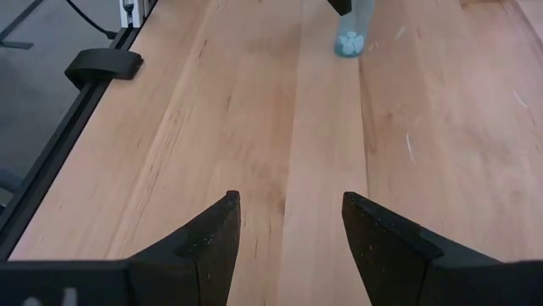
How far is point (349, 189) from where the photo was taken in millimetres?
155

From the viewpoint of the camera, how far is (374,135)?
0.566ft

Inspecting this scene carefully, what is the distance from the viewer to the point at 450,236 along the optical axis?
0.138 m

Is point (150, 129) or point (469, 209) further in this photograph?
point (150, 129)

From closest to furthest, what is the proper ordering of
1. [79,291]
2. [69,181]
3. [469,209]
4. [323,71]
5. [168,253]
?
[79,291] → [168,253] → [469,209] → [69,181] → [323,71]

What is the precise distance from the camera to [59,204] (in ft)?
0.539

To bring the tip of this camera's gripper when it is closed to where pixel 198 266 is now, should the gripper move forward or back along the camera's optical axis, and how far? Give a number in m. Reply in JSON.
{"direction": "back", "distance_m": 0.050}

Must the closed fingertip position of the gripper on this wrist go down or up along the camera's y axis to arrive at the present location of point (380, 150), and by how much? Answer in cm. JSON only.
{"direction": "up", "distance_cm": 2.1}

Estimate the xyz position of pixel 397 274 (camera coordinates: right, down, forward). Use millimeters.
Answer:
(33, 31, 70)

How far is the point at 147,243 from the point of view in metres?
0.148

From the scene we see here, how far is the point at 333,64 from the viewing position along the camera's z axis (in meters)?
0.209

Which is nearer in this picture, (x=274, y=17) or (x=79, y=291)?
(x=79, y=291)

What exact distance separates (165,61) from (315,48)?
4.78 inches

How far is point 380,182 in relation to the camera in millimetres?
156

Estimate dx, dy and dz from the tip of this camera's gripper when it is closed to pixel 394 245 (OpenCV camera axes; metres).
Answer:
(0.021, 0.005, -0.039)

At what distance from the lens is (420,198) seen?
0.490 ft

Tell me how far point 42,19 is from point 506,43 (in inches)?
93.49

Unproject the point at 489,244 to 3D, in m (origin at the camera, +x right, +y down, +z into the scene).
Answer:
(0.108, 0.045, 0.135)

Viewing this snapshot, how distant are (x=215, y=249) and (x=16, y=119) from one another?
173.5 cm

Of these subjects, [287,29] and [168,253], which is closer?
[168,253]

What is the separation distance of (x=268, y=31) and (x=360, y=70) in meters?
0.087

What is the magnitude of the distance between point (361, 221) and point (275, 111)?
0.114m

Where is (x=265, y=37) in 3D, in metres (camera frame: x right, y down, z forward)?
(-0.003, -0.097, 0.232)

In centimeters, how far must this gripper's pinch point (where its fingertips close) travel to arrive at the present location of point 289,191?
4.8

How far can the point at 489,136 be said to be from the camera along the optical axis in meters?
0.166

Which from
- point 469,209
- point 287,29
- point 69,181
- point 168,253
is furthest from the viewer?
point 287,29

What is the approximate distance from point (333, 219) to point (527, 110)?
147mm
